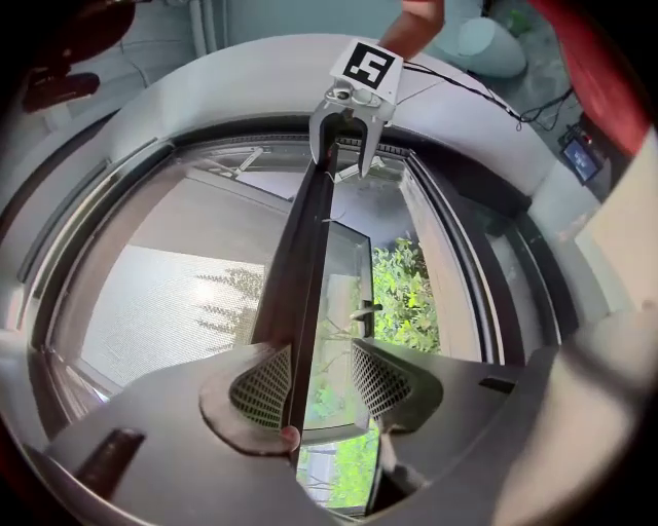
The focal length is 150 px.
* **range to pixel (321, 130):** 20.6 centimeters
* **est. distance the bar located at (298, 267) to pixel (365, 164):** 19.7 centimeters
* **pixel (412, 252) vs pixel (365, 164) nearer camera:** pixel (365, 164)
* **depth reading for the bar located at (298, 267):** 13.0 centimeters
* **dist pixel (401, 173) to pixel (412, 252):** 28.1 centimeters
* **farther from camera (pixel (186, 246) vs pixel (282, 257)):** pixel (186, 246)
* **camera range to pixel (328, 297):** 46.9 centimeters
* **pixel (401, 173) depth value:** 40.5 centimeters
